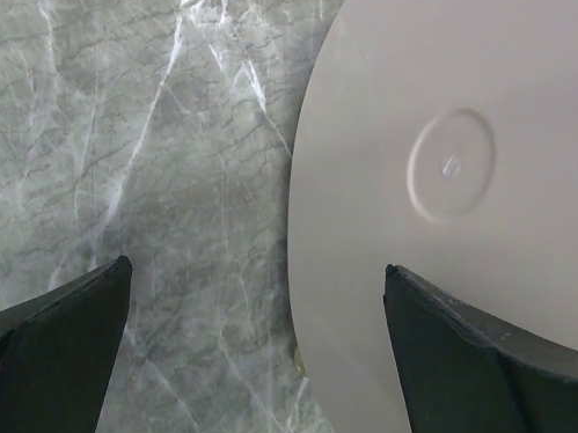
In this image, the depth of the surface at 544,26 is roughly 13 cm.
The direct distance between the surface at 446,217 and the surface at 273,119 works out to 14 cm.
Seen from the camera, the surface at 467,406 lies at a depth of 9 cm.
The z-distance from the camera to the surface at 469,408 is 9 cm.
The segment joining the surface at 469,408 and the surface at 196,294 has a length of 17 cm.
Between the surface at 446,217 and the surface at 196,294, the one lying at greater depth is the surface at 196,294.
